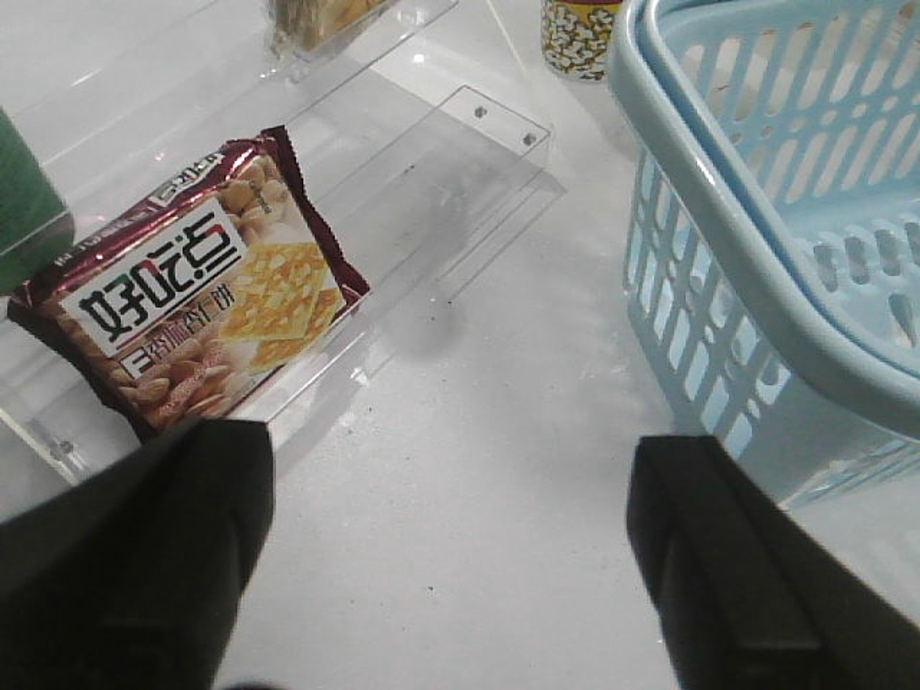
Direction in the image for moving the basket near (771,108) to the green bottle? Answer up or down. down
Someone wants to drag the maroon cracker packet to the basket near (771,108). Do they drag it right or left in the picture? right
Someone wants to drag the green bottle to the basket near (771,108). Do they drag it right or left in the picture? right
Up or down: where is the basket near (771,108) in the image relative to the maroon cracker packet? up
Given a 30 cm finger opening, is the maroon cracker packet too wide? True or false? False
